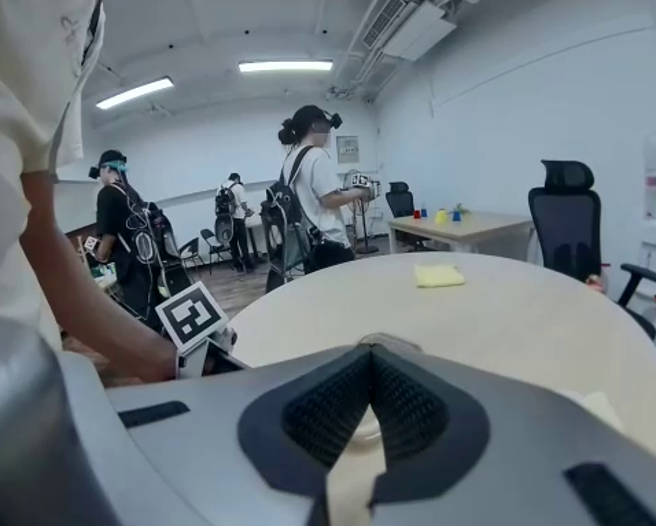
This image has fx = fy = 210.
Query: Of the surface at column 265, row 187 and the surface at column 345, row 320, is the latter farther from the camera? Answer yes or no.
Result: no
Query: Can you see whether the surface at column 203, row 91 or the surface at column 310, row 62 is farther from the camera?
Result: the surface at column 203, row 91
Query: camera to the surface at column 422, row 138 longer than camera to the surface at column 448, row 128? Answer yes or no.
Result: yes
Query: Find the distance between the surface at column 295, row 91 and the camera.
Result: 3.2 m
